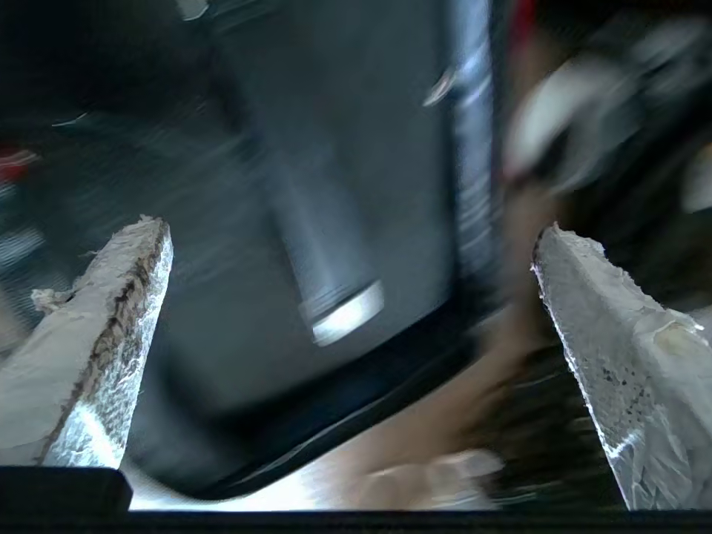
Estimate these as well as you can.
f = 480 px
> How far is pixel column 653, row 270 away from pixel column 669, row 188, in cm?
12.1 cm.
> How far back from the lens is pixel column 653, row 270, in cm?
61.2 cm.
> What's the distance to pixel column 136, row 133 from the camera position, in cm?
15.2 cm.
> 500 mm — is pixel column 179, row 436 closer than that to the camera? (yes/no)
Yes.
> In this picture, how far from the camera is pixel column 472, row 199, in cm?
26.1 cm.
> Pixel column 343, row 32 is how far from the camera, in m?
0.171 m.
